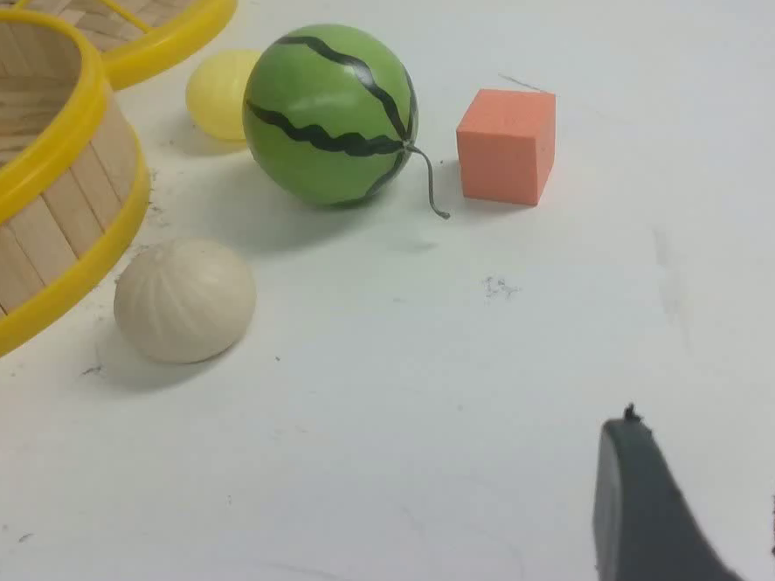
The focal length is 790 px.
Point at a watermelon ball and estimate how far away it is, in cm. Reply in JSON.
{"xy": [329, 107], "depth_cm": 31.8}
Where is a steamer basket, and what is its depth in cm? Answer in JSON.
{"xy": [34, 213], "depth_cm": 31.7}
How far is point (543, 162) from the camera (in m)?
0.344
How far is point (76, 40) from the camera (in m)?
0.380
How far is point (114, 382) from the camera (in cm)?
31.3
